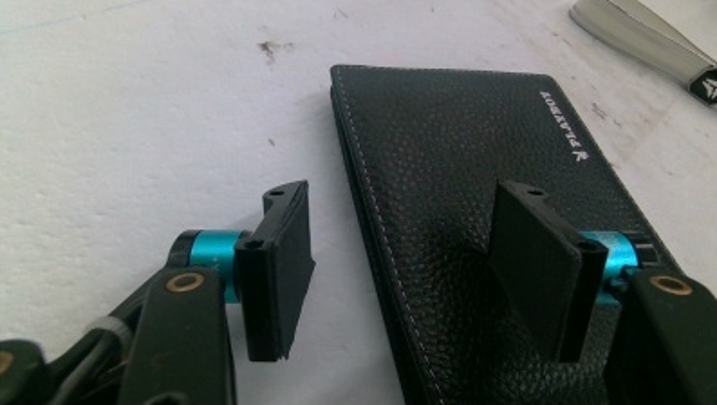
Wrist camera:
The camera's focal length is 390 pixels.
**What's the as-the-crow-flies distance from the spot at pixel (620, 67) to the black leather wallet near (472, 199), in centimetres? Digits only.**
15.6

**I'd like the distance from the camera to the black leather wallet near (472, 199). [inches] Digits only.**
4.2

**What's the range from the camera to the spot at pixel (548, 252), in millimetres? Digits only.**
72

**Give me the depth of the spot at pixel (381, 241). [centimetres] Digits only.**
9.5

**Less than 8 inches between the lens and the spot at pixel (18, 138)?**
Yes.

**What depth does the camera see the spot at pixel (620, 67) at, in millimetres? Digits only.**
199

